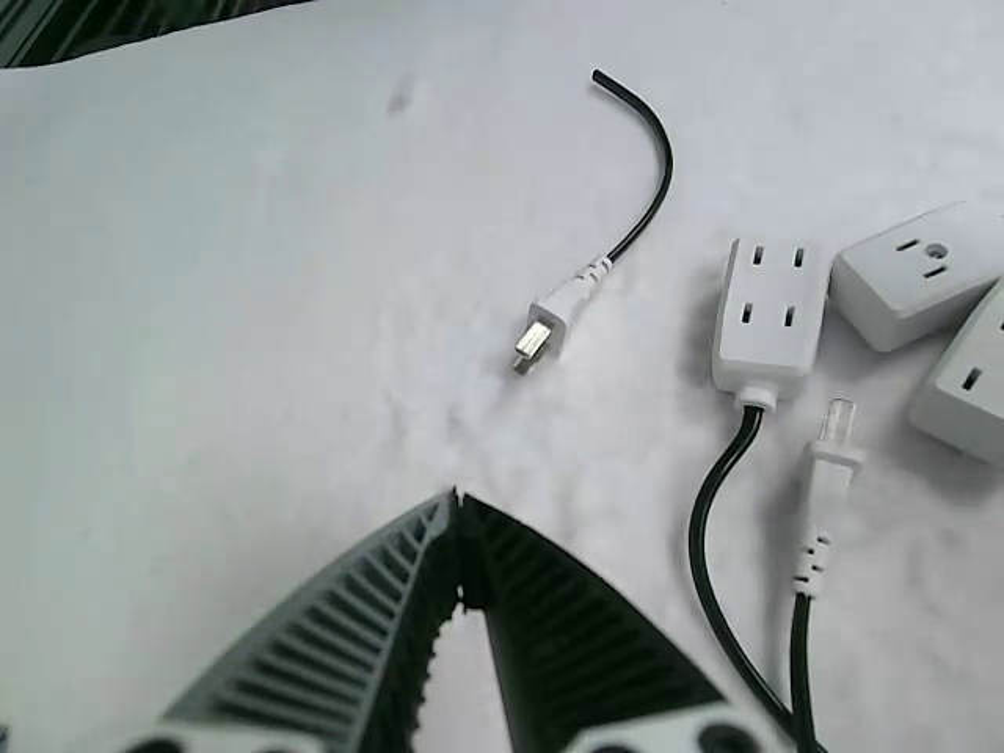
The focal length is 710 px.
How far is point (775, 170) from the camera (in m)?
0.23
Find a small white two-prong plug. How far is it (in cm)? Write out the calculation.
Pixel: (832, 461)
Opposite edges: (792, 581), (852, 403)
Size in pixels = √((852 − 792)² + (581 − 403)²) = 188 px
Actual size ≈ 4.5 cm
Distance = focal length × actual size ÷ size in pixels = 710 × 4.5 ÷ 188 = 17.0 cm
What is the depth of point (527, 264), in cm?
23.3
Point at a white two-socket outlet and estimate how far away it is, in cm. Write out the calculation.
Pixel: (907, 283)
Opposite edges: (902, 225), (946, 327)
Size in pixels = √((946 − 902)² + (327 − 225)²) = 111 px
Actual size ≈ 2.9 cm
Distance = focal length × actual size ÷ size in pixels = 710 × 2.9 ÷ 111 = 18.5 cm
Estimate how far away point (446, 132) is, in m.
0.27
